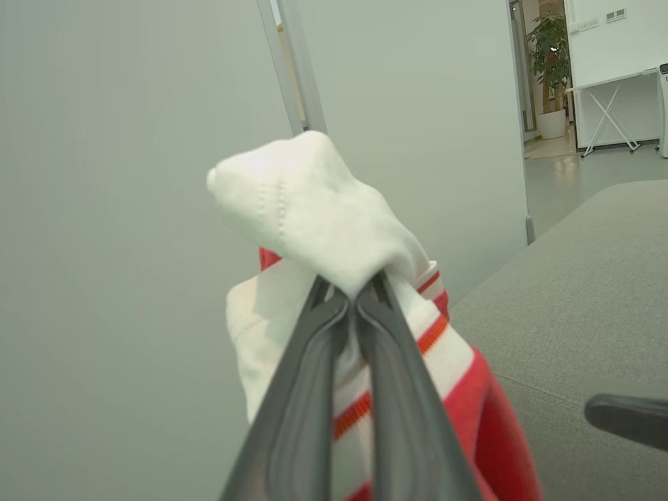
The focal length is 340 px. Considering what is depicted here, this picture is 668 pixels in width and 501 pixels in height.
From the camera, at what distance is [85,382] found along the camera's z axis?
481 millimetres

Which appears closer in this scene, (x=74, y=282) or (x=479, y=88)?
(x=74, y=282)

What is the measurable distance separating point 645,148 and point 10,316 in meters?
4.181

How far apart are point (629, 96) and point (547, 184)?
1.209 m

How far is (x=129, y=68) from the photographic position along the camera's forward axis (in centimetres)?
47.6

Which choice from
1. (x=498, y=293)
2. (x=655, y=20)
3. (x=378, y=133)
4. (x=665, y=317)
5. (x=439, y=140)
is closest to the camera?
(x=665, y=317)

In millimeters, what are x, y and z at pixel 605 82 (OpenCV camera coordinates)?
(2430, -1507, 2876)

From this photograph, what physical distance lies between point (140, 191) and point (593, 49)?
3.945m

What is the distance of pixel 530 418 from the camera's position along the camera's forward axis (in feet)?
1.357

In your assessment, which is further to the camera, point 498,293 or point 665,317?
point 498,293

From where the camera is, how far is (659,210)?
0.716 metres

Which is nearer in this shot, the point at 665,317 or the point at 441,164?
the point at 665,317

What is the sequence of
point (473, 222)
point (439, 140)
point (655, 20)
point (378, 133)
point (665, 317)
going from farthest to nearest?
point (655, 20)
point (473, 222)
point (439, 140)
point (378, 133)
point (665, 317)

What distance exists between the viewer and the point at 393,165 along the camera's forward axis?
2.697 ft

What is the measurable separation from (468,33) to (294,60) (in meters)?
0.642

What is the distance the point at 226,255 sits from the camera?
597 mm

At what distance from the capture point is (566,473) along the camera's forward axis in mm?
383

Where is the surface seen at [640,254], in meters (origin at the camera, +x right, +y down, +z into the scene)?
(0.536, 0.007, 0.570)

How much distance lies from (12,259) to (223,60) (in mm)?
417

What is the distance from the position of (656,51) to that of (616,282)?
3.396 m

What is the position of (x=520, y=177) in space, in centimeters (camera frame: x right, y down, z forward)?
(69.2, -27.3, 123.9)

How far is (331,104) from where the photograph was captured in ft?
2.284

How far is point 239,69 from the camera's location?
0.577 meters
